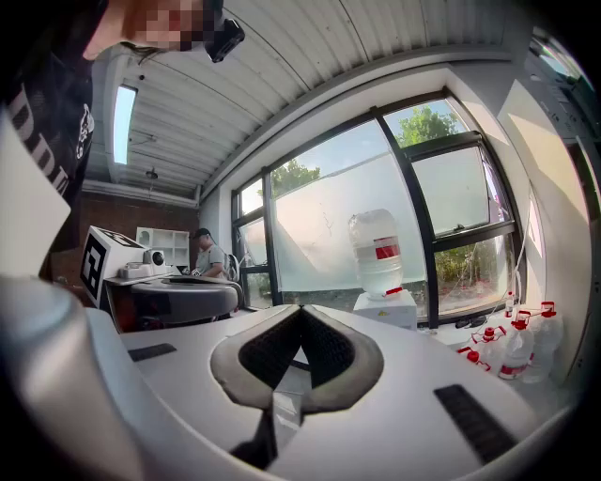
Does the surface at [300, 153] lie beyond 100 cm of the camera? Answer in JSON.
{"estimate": true}

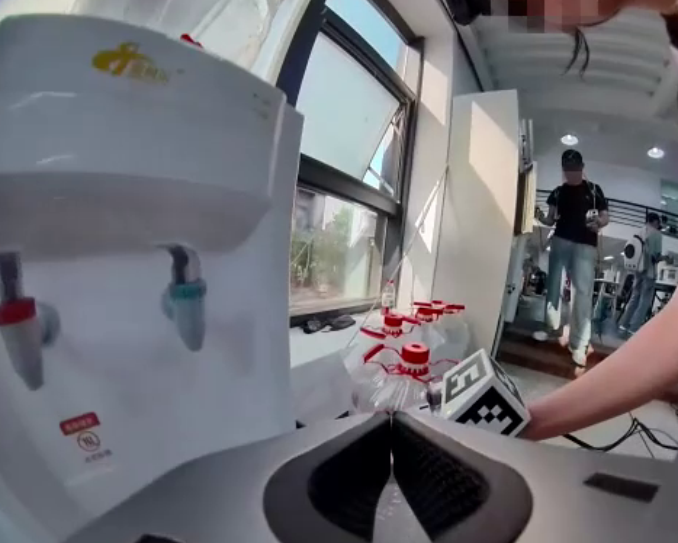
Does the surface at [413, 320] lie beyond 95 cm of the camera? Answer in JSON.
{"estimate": false}

